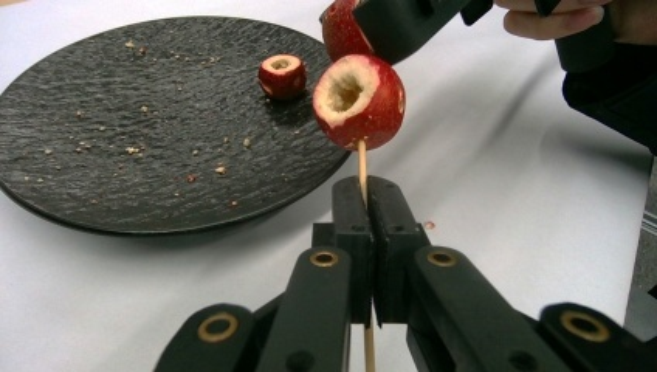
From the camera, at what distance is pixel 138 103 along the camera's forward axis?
0.213 metres

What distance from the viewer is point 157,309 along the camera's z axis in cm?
14.3

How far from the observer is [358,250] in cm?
7.8

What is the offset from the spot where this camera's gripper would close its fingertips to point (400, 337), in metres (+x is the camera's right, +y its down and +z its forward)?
(0.021, 0.056, 0.028)

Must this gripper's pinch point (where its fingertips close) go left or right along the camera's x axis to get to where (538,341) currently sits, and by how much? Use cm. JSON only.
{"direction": "right", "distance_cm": 2.1}

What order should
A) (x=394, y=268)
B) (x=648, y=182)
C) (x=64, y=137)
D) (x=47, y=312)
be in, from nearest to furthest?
(x=394, y=268) → (x=47, y=312) → (x=64, y=137) → (x=648, y=182)

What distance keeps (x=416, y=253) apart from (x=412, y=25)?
0.275 ft

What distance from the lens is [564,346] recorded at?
0.053 meters

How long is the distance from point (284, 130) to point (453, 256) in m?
0.154

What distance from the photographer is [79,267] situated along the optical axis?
152 millimetres

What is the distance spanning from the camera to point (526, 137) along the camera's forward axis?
23.9 centimetres

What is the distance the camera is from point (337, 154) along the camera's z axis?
0.184 metres

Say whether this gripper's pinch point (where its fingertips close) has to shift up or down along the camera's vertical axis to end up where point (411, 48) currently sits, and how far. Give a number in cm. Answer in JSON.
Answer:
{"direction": "up", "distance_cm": 5.7}

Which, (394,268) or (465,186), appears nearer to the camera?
(394,268)

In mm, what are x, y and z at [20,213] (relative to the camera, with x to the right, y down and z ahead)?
(-155, 13, 168)

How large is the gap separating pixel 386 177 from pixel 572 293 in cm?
11.0

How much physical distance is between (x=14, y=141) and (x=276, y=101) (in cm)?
14.1

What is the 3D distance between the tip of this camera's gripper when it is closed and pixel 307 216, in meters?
0.071

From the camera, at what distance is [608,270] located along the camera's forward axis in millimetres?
172

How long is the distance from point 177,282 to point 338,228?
0.106 meters

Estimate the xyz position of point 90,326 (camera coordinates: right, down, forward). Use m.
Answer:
(-0.097, 0.057, 0.136)

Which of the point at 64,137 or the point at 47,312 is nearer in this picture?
the point at 47,312

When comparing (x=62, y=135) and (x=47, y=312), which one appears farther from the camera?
(x=62, y=135)

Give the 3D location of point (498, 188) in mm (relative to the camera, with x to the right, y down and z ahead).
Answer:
(103, 1, 205)

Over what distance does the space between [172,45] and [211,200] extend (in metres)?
0.158

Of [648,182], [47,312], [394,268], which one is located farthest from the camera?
[648,182]

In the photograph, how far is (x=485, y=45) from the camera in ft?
1.078
